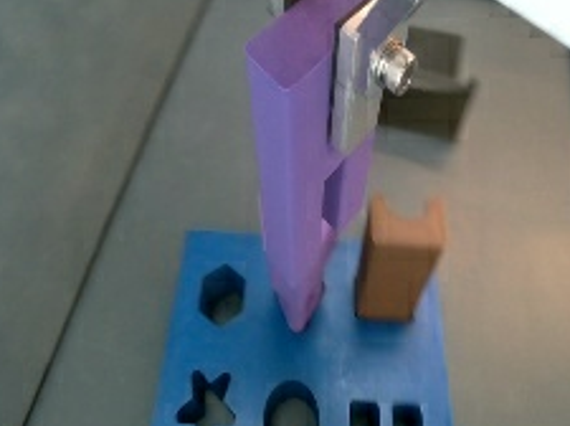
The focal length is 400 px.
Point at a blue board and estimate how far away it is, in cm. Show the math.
Location: (378, 379)
Opposite edges: (163, 367), (444, 367)
Apparent size = 444 - 163 = 281 px
True size ≈ 22.6 cm
Depth = focal length * true size / apparent size = 400 * 22.6 / 281 = 32.2 cm
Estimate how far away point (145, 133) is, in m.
0.484
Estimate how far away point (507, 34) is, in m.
0.557
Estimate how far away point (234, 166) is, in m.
0.466
